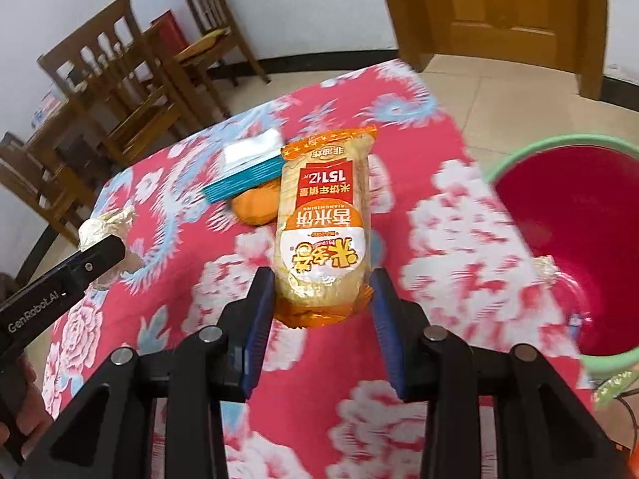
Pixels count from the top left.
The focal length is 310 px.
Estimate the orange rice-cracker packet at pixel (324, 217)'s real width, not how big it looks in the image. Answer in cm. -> 4 centimetres
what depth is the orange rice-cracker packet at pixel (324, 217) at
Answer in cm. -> 13 centimetres
